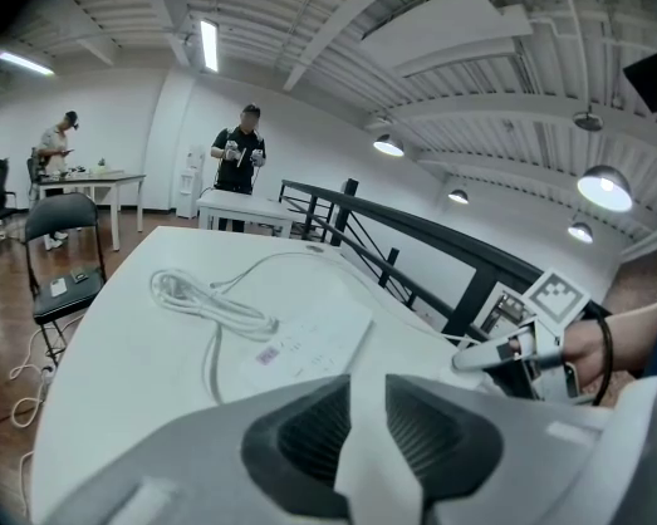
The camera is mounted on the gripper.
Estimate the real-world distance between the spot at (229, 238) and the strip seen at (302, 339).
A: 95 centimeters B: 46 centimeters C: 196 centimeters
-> B: 46 centimeters
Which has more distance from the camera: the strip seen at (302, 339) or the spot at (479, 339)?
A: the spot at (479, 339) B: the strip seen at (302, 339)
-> A: the spot at (479, 339)
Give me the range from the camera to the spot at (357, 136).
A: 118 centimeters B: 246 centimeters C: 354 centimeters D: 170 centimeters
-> C: 354 centimeters
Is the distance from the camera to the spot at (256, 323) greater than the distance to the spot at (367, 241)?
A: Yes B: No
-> B: No
